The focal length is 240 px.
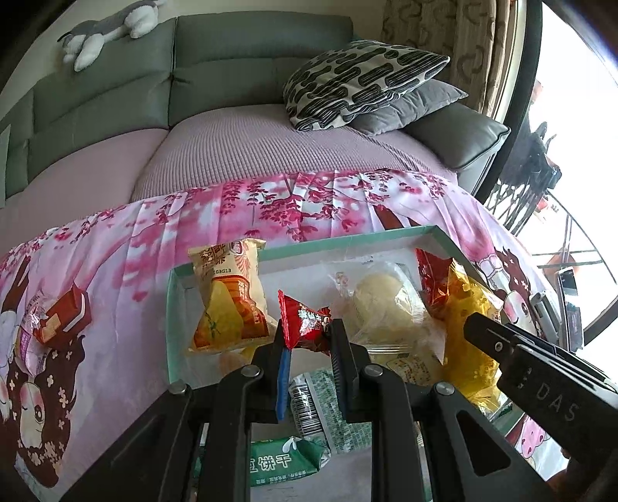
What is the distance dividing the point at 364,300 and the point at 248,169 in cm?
29.5

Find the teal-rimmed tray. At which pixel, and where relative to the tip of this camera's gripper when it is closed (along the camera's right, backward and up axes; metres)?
(328, 243), offset (0.020, -0.091, 0.056)

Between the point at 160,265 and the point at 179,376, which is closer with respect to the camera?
the point at 179,376

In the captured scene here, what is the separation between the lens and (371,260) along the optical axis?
239 mm

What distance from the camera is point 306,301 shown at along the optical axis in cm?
20.2

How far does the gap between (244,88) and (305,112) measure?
409mm

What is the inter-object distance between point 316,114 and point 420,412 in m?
0.545

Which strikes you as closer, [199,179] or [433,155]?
[199,179]

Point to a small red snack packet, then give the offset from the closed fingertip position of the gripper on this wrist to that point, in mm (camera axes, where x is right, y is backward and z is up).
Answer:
[303, 322], offset (-2, 22, 8)

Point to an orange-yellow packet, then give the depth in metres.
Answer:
(228, 301), 0.131 metres

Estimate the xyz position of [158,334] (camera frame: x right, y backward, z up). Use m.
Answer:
(-0.126, -0.166, -0.058)

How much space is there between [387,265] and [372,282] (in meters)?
0.020

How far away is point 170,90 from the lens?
0.584m

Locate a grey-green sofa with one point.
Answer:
(231, 58)

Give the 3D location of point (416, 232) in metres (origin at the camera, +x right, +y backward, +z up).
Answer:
(0.124, -0.250, 0.039)

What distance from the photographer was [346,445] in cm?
10.8

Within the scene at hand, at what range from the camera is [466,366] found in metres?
0.120

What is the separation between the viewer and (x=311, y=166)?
1.245ft

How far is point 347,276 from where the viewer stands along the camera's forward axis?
219 millimetres

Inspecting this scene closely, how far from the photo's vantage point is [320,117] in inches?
17.78

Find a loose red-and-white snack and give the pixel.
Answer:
(58, 316)

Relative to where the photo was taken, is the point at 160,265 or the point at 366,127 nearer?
the point at 160,265

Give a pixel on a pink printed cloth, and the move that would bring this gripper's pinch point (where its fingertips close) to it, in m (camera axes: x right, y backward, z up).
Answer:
(115, 247), offset (-0.233, -0.087, 0.057)
